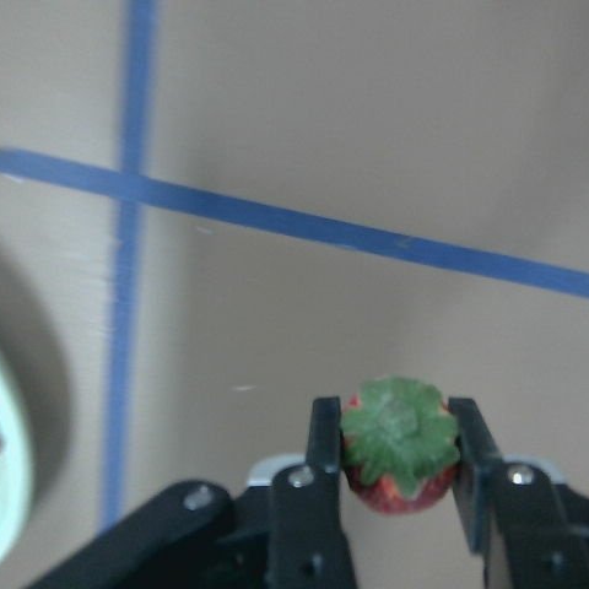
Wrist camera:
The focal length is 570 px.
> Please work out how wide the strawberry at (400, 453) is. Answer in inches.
1.0in
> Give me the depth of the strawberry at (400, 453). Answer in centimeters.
12.9cm
